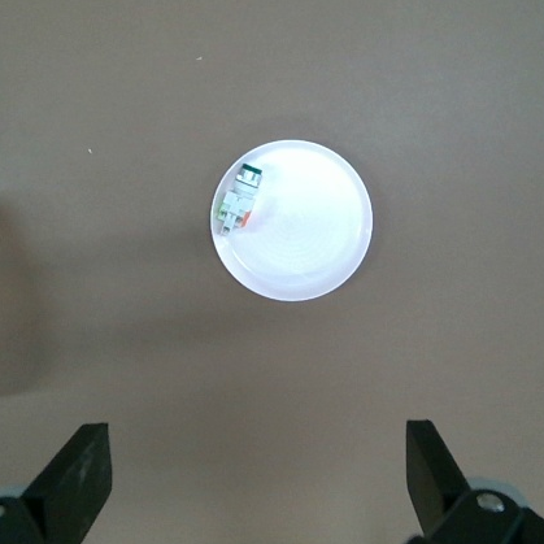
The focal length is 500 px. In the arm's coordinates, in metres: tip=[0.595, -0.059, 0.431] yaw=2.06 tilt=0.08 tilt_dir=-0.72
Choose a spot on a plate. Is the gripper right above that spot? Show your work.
Plate: pixel (304, 239)
Going straight down, the gripper lands at: (304, 247)
Offset right in the image ≈ 0.000 m
Offset up in the image ≈ 0.008 m
Image right, in the arm's axes = (cos(yaw), sin(yaw)) = (cos(2.06), sin(2.06)) = (-0.470, 0.883)
Image up, in the arm's axes = (-sin(yaw), cos(yaw)) = (-0.883, -0.470)
Move = offset right · image right + offset up · image up = 0.000 · (-0.470, 0.883) + 0.008 · (-0.883, -0.470) = (-0.007, -0.004) m
Target = tip + move = (0.595, -0.059) + (-0.007, -0.004) = (0.588, -0.063) m
Distance to move = √((-0.007)² + (-0.004)²) = 0.008 m
Lined up (within 0.02 m)? 0.008 < 0.02, so yes
